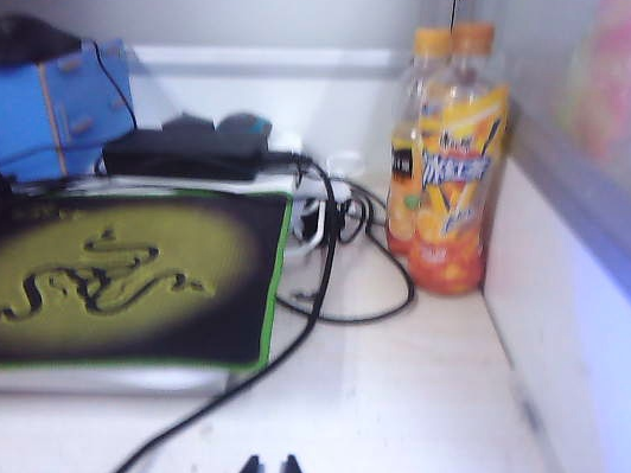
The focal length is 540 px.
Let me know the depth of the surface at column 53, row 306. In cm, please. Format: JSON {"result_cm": 35.8}
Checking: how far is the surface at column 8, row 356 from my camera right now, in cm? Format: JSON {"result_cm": 31.4}
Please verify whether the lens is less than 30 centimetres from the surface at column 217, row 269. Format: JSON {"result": false}
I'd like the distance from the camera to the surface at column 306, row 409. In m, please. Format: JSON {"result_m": 0.360}
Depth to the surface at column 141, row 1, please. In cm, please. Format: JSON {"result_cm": 67.7}
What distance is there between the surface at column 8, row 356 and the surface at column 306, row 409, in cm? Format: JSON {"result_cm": 18.3}
